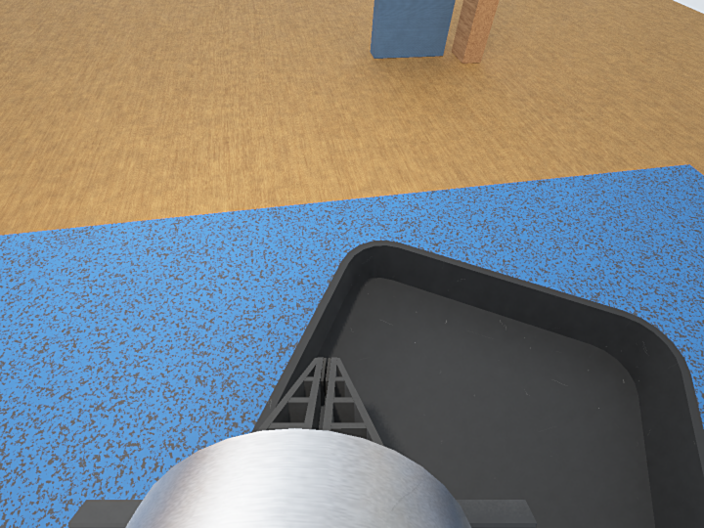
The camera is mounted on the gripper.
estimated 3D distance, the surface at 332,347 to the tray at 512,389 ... 10 cm
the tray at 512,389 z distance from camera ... 21 cm
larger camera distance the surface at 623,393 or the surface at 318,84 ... the surface at 318,84
